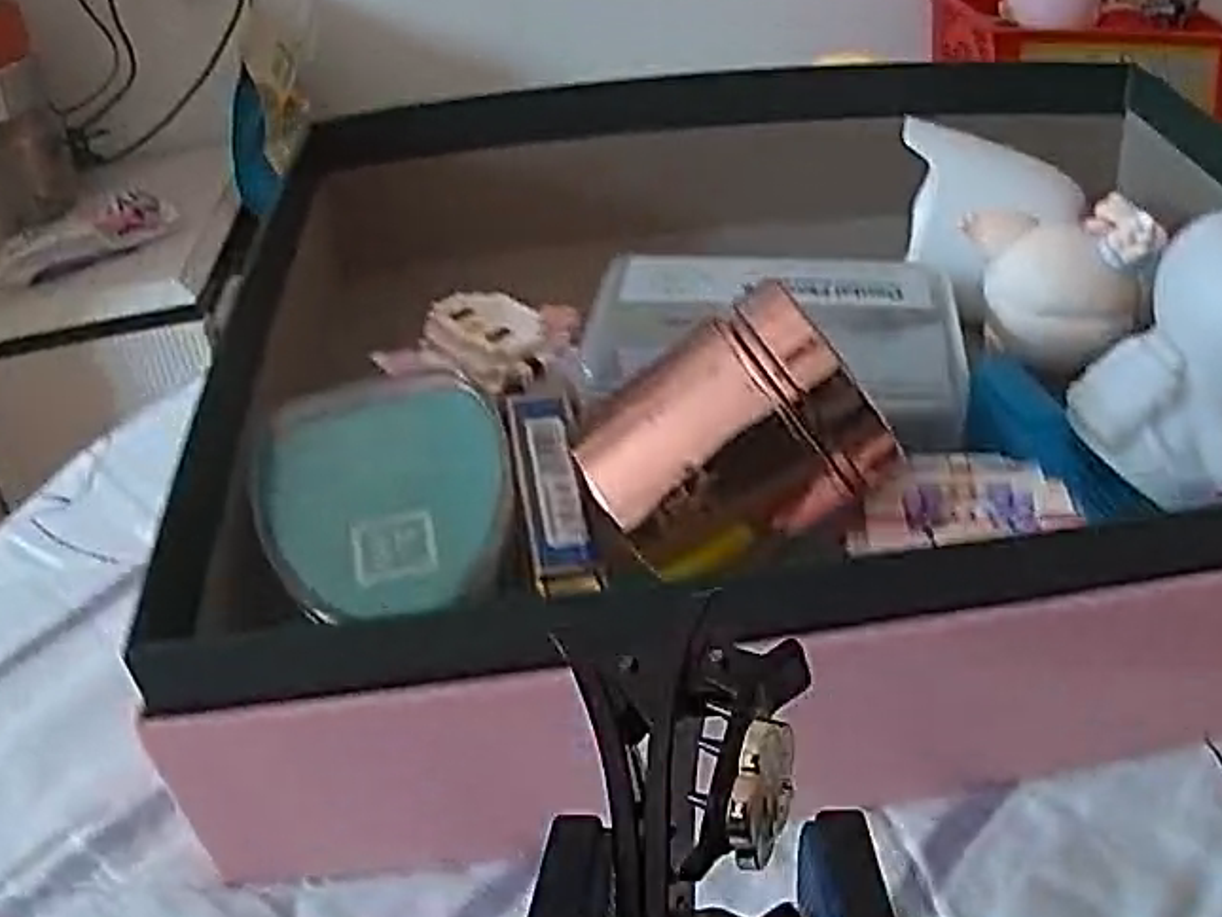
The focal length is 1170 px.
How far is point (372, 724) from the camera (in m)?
0.177
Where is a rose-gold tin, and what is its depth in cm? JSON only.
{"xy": [747, 438], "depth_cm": 21.6}
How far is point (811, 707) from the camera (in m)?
0.188
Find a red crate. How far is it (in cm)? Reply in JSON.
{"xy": [1200, 52], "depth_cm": 114.9}
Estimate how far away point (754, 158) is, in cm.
36.6
